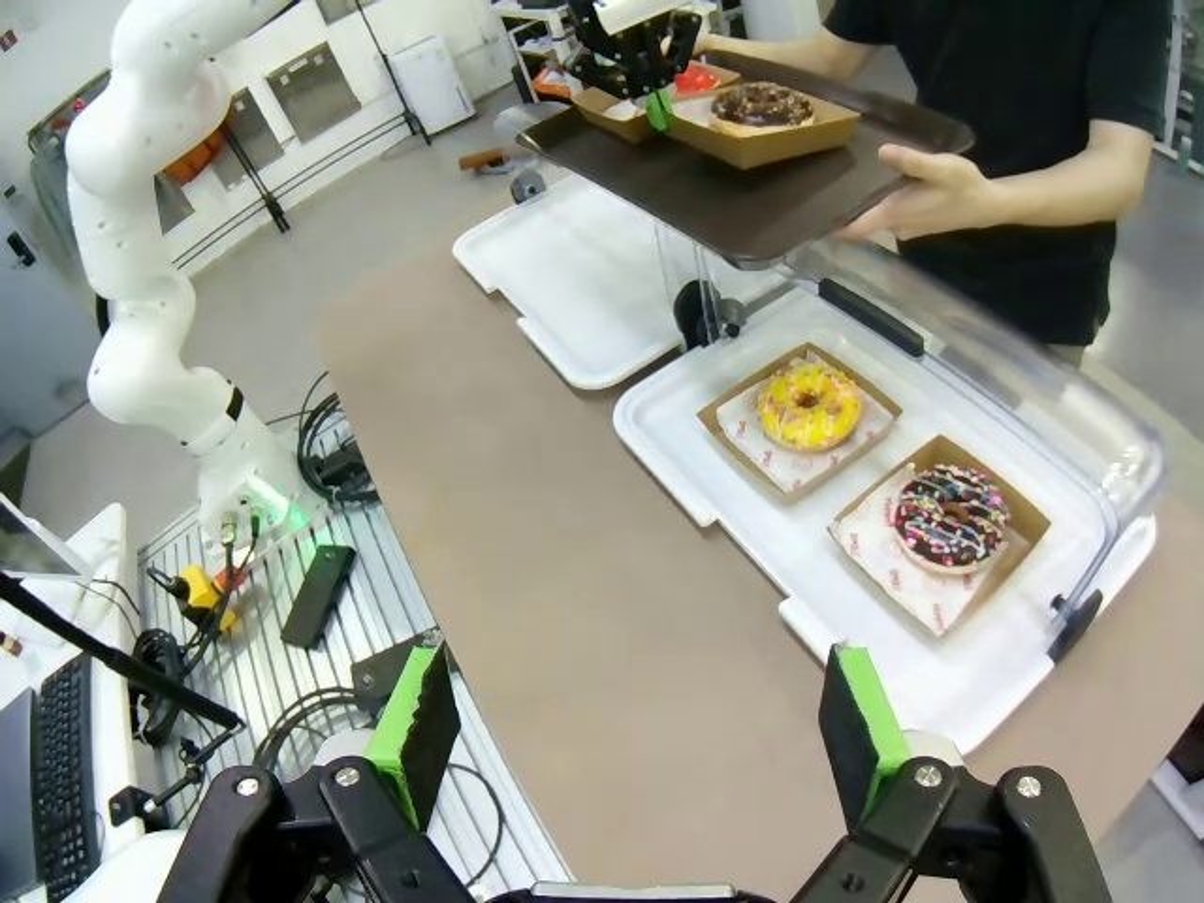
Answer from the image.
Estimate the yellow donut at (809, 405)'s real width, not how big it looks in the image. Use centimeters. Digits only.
9.4
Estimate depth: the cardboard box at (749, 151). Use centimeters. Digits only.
49.2
